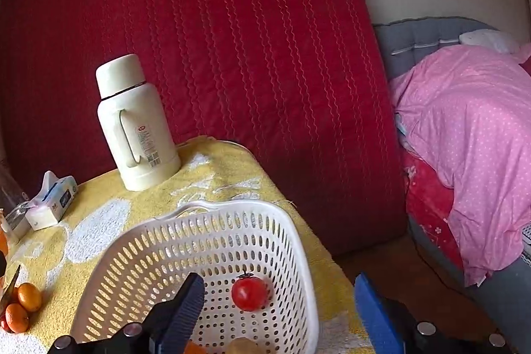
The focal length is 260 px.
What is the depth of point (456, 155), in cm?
77.6
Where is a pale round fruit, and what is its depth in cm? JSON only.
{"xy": [243, 352], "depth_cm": 15.6}
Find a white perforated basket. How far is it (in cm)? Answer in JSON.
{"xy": [221, 241], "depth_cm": 22.6}
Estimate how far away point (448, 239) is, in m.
0.863
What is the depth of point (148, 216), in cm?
35.3
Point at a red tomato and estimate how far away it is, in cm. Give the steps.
Pixel: (250, 295)
Edge pixels: (232, 285), (265, 301)
Size in the image = √((265 − 232)² + (301 − 285)²) = 37 px
Real size ≈ 3.0 cm
Depth = focal length × real size / size in the image = 260 × 3.0 / 37 = 21.1 cm
